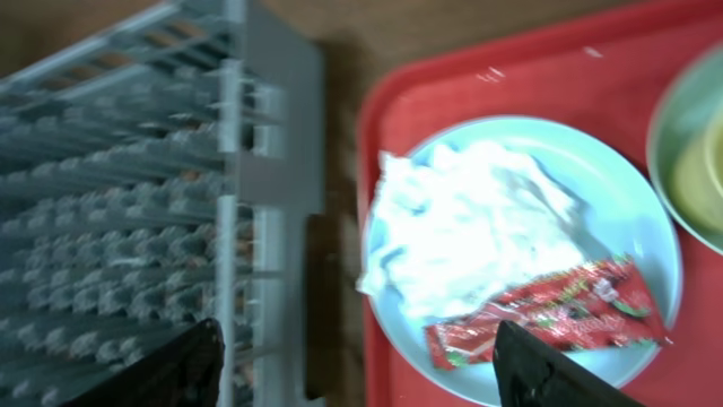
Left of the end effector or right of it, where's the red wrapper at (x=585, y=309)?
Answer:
Hmm, right.
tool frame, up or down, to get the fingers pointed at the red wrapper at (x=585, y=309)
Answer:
For pointing at the red wrapper at (x=585, y=309), the required vertical shift in the tool frame is down.
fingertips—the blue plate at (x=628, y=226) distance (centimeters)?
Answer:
20.6 cm in a straight line.
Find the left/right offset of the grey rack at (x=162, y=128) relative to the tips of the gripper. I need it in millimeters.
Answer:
Roughly 219 mm left for the grey rack at (x=162, y=128).
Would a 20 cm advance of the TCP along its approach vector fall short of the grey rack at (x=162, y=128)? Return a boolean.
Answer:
True
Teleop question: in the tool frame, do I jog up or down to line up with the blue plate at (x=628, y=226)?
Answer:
In the end effector's frame, the vertical direction toward the blue plate at (x=628, y=226) is down.
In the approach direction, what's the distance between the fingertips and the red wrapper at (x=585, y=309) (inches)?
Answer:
Approx. 3.6 in.
